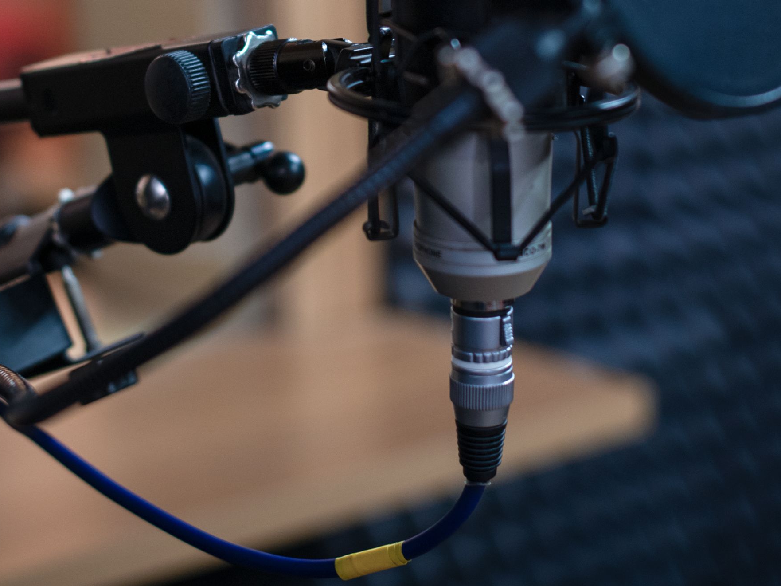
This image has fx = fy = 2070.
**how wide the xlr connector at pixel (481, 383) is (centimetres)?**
Probably around 1.9 cm.

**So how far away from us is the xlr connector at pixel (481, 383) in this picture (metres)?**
0.616 m, roughly.

